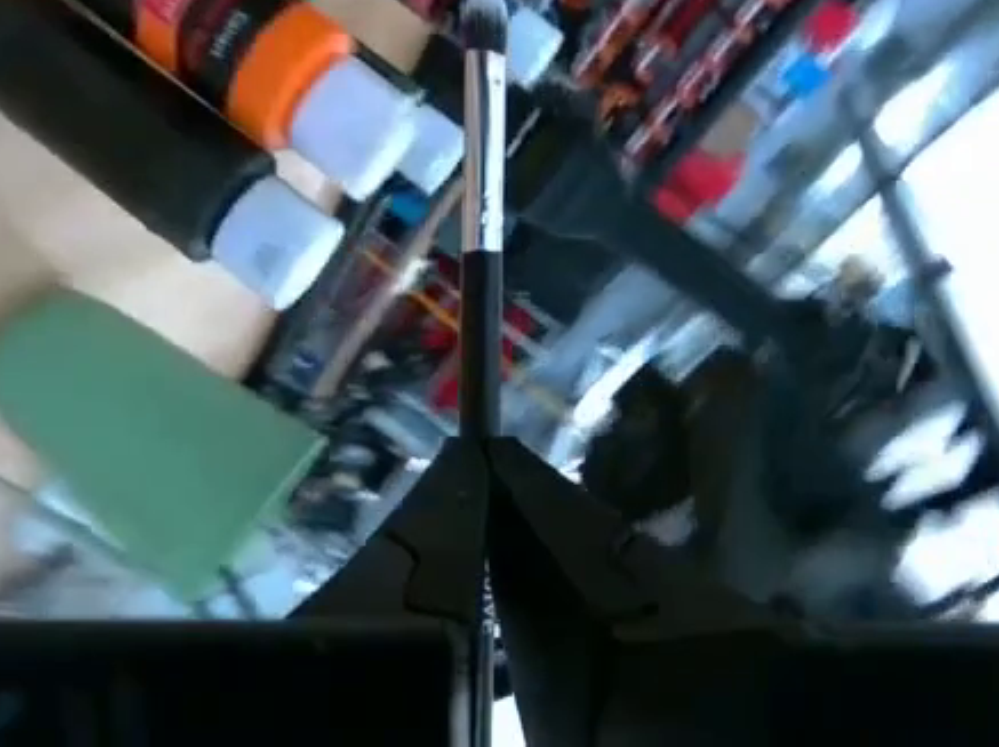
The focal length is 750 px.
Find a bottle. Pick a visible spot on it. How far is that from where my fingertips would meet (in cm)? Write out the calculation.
Where the fingertips would meet: pixel (482, 463), depth ~ 10.9 cm
Bottle: pixel (74, 87), depth ~ 16.5 cm
Ahead = object depth - fingertip depth = 16.5 - 10.9 = 5.6 cm
Right of the fingertips ~ -8.5 cm
Down from the fingertips ~ -7.4 cm
Distance = sqrt(ahead**2 + right**2 + down**2) = sqrt(5.6**2 + (-8.5)**2 + (-7.4)**2) = 12.6 cm
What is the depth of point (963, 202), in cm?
263.6
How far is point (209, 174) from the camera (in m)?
0.165
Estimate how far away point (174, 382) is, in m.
0.267
